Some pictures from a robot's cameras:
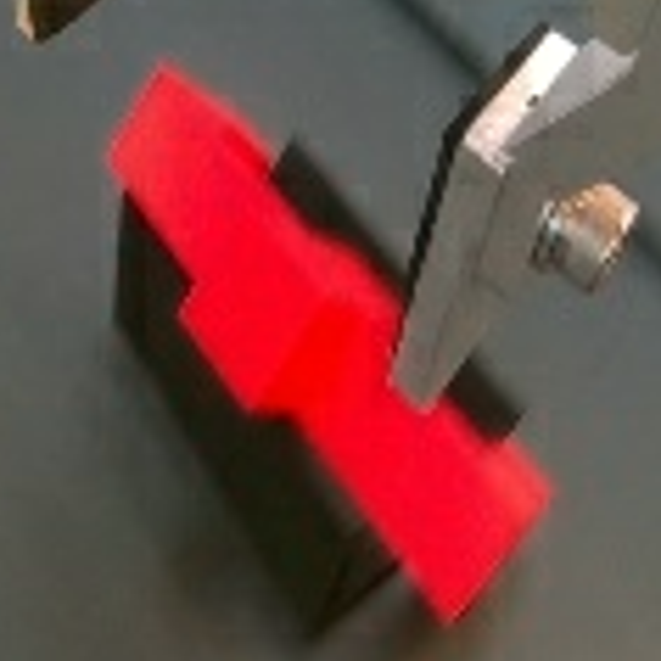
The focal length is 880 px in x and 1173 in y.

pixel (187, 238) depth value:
27.9cm.
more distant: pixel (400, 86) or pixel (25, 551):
Pixel (400, 86).
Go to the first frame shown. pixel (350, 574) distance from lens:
27.9cm.
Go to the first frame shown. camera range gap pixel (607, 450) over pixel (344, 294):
11.2cm.
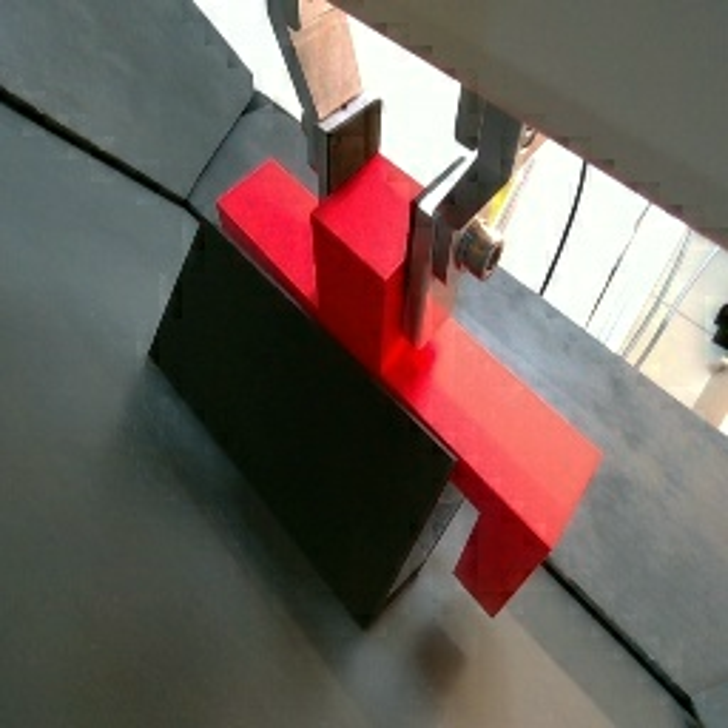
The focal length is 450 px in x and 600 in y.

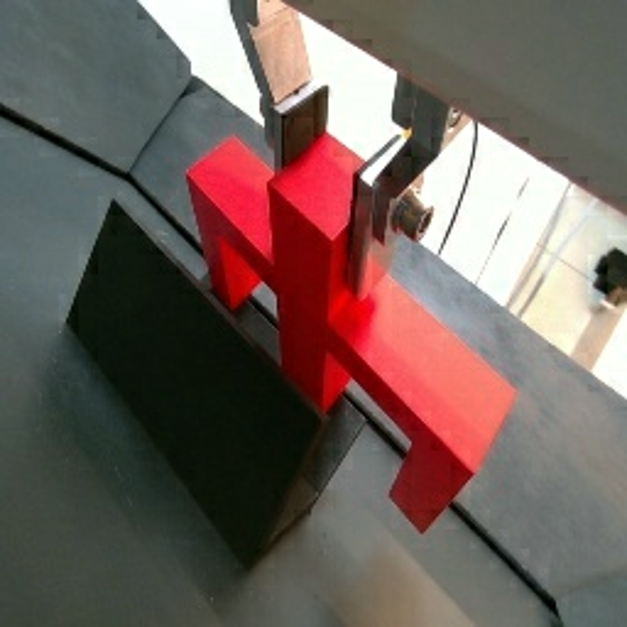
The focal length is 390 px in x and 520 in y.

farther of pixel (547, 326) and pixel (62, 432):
Pixel (547, 326).
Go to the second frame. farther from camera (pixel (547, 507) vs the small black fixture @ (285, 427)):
The small black fixture @ (285, 427).
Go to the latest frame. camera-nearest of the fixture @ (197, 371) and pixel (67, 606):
Pixel (67, 606).
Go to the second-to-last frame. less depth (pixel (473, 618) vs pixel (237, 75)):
Pixel (473, 618).
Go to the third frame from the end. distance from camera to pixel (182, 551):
28.8cm.
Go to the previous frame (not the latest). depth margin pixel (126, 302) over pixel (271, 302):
4.9cm.
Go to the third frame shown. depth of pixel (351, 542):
18.7cm.
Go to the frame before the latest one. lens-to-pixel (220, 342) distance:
16.6cm.
